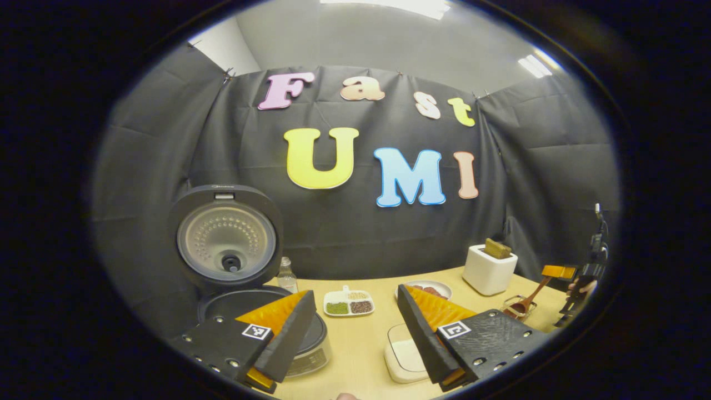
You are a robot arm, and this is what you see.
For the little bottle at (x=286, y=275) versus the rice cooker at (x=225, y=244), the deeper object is the little bottle.
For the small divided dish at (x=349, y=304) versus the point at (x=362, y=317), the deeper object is the small divided dish at (x=349, y=304).
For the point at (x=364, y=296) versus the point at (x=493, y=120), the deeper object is the point at (x=493, y=120).
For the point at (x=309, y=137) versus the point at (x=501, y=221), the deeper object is the point at (x=501, y=221).
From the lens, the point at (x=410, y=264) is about 84.6 cm away.
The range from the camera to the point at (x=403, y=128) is 85.5 cm.
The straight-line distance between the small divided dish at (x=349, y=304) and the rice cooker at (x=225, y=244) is 46.0 cm.
